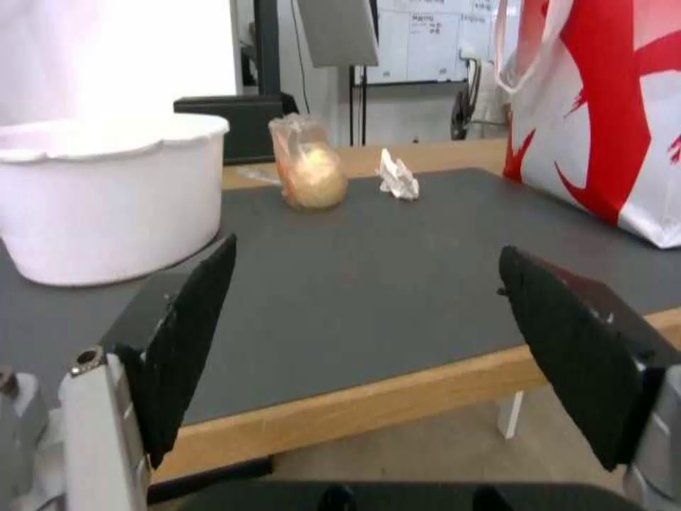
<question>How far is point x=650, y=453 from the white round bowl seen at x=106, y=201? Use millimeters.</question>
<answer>325 millimeters.</answer>
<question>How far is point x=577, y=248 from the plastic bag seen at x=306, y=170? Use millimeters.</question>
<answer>308 millimeters.</answer>
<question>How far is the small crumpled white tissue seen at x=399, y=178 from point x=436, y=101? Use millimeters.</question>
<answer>3338 millimeters.</answer>
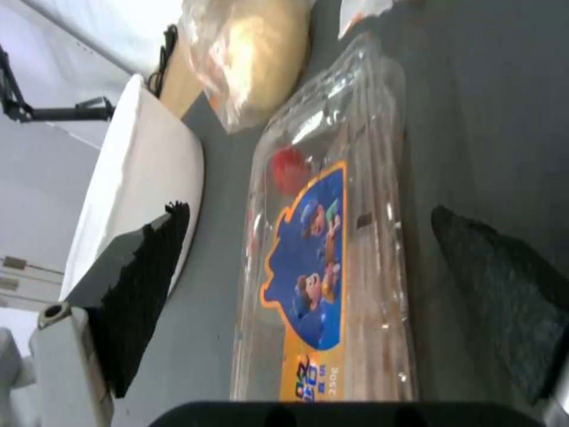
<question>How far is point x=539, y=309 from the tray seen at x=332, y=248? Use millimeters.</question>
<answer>73 millimeters.</answer>
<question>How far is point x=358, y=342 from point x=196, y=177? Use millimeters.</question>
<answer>265 millimeters.</answer>
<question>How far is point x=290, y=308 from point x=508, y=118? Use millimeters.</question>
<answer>116 millimeters.</answer>
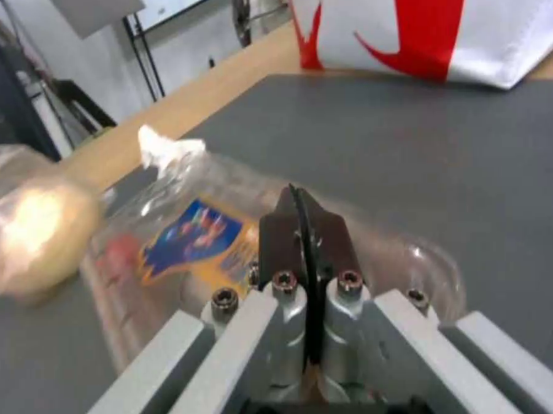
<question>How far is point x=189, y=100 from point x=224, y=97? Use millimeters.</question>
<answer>100 millimeters.</answer>
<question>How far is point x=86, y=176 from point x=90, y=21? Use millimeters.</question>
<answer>1560 millimeters.</answer>
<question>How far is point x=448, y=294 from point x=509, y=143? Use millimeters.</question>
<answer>109 millimeters.</answer>
